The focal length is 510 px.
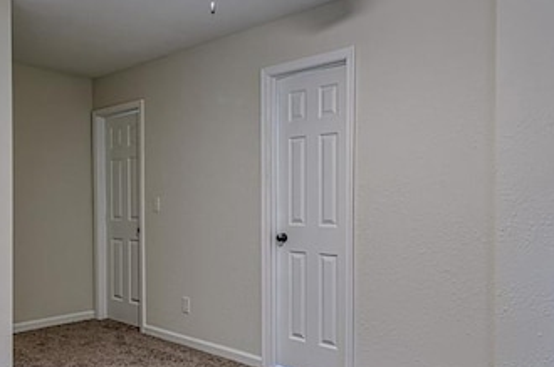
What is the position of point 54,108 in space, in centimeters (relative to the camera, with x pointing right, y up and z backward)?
(-205, 69, -465)

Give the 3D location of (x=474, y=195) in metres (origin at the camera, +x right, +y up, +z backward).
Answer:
(0.97, -0.06, -2.60)

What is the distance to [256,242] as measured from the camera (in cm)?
355

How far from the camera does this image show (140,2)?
10.2 ft

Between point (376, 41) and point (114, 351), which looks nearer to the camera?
point (376, 41)

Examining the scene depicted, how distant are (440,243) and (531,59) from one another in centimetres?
96

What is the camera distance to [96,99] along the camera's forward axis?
16.0 feet

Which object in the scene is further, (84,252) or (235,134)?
(84,252)

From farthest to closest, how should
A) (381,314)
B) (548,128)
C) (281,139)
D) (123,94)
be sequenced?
(123,94)
(281,139)
(381,314)
(548,128)

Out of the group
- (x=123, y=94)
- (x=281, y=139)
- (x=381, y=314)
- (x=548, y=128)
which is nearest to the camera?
(x=548, y=128)

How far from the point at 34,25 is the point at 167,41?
915mm

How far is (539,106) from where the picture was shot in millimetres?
2369

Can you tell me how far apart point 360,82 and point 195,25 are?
126 centimetres

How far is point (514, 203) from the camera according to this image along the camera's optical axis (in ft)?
7.95

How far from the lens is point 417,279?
275 cm

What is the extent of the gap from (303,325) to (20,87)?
3.18m

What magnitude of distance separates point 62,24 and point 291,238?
2114 mm

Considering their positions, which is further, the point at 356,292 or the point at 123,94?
the point at 123,94

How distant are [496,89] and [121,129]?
3.35m

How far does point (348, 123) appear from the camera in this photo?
3.06 m

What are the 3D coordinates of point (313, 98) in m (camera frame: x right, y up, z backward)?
(0.22, 0.54, -3.34)

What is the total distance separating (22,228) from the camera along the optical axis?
14.5ft

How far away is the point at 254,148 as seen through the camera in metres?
3.58
